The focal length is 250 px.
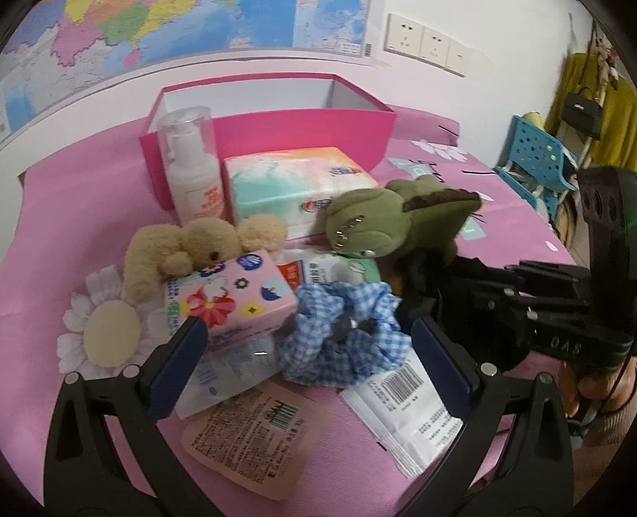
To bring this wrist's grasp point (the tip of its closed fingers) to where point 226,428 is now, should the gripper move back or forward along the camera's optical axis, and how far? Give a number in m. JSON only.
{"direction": "back", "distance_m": 0.023}

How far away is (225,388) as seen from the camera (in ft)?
0.395

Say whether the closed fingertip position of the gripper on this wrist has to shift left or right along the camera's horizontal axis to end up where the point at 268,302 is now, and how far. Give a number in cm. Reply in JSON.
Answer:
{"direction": "left", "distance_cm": 2.2}

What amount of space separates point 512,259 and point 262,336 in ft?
1.018

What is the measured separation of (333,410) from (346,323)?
60 mm

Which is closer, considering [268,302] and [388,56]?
[268,302]

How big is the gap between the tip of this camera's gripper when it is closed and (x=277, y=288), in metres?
0.023

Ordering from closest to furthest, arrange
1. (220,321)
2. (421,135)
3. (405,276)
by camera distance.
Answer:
1. (220,321)
2. (405,276)
3. (421,135)

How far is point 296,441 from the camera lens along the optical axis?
0.101m

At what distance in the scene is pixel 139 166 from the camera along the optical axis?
30.2 cm

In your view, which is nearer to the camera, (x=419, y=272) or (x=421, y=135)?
(x=419, y=272)

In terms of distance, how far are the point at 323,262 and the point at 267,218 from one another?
0.052m

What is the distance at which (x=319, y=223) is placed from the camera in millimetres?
211

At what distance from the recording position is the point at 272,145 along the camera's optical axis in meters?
0.229

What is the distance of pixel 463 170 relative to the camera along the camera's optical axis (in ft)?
1.218

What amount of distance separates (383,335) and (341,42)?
1.505 feet

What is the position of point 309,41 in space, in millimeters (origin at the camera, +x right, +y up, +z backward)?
(0, 355, -306)

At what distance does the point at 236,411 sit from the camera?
4.59 inches

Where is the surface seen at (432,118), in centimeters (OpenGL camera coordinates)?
(29.0, 31.1, -46.4)

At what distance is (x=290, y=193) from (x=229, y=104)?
0.254m

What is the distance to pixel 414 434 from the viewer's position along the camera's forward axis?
0.112 meters

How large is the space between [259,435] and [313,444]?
30 mm

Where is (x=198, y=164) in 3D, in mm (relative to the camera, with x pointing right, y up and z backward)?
(-82, 64, -162)

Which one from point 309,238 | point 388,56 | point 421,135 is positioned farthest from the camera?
point 421,135

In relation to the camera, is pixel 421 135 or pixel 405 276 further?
pixel 421 135

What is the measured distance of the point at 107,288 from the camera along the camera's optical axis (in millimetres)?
160

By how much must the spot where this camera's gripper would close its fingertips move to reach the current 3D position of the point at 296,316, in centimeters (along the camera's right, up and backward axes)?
(-0.7, -0.2, -0.4)
